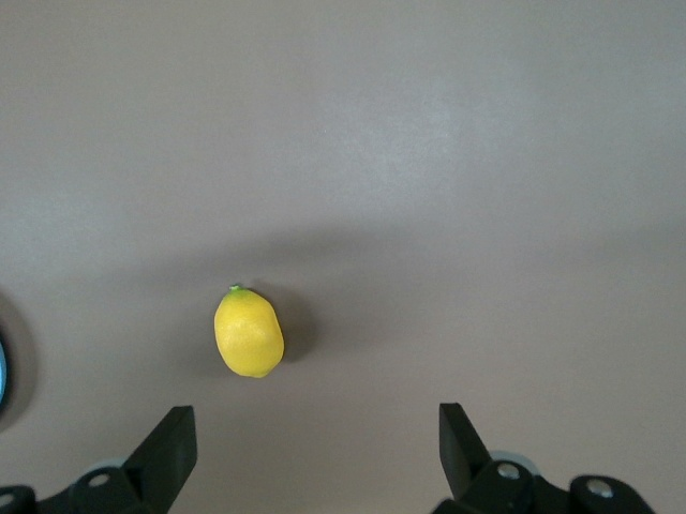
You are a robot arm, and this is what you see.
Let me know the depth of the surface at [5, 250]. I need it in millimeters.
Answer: ~432 mm
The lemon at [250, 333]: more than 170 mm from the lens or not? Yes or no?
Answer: Yes
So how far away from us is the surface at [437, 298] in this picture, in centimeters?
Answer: ~43.5 cm
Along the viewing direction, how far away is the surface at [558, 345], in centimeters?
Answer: ~44.2 cm
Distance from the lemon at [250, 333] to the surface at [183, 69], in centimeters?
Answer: ~26.4 cm
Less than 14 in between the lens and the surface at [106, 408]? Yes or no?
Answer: No
